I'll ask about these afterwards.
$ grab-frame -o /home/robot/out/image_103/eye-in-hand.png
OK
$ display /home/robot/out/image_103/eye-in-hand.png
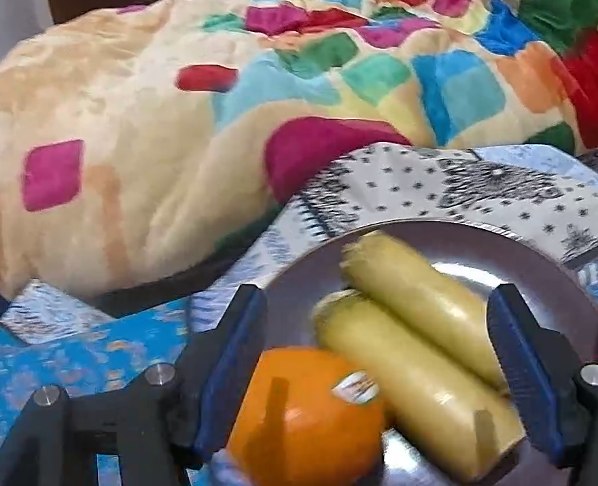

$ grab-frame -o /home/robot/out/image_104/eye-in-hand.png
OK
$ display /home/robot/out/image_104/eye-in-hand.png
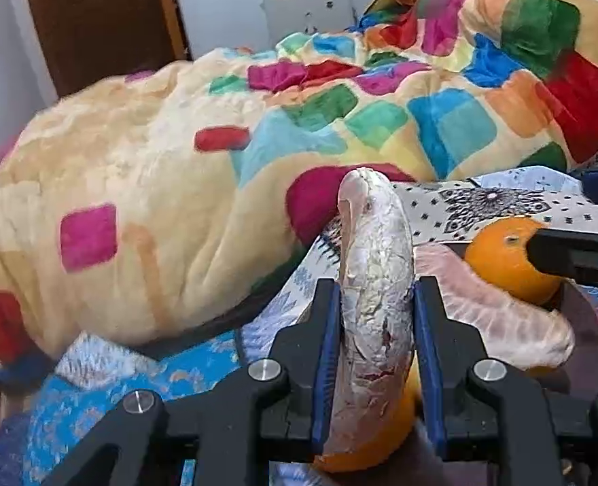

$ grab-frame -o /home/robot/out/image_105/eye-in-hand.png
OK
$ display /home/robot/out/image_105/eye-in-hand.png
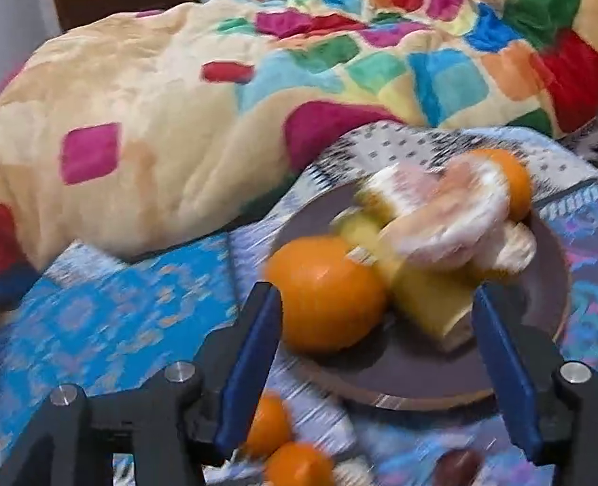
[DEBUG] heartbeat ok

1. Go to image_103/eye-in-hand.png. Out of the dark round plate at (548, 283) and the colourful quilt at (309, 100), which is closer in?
The dark round plate.
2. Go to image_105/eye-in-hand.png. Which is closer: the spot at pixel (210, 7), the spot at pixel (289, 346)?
The spot at pixel (289, 346).
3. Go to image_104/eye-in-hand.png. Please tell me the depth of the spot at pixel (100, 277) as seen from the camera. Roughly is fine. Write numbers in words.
Forty-six centimetres.
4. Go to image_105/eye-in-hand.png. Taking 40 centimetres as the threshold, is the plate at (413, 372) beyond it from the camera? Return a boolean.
False
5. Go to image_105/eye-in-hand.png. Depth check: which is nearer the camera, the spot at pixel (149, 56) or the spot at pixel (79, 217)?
The spot at pixel (79, 217).
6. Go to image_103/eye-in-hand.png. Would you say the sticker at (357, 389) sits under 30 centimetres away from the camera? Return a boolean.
True
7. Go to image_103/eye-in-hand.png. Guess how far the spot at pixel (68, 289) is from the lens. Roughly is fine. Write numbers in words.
Forty-one centimetres.
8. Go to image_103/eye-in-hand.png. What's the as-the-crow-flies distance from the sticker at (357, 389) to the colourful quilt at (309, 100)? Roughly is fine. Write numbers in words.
Thirty-four centimetres.
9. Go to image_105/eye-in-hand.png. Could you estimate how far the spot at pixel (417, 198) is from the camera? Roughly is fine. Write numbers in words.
Twenty-three centimetres.
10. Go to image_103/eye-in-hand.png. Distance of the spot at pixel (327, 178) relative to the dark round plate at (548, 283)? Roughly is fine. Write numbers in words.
Twenty-two centimetres.
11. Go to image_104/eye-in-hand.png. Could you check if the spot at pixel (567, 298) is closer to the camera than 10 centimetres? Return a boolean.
False
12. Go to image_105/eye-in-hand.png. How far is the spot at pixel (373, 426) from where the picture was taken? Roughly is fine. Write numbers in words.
Twenty centimetres.
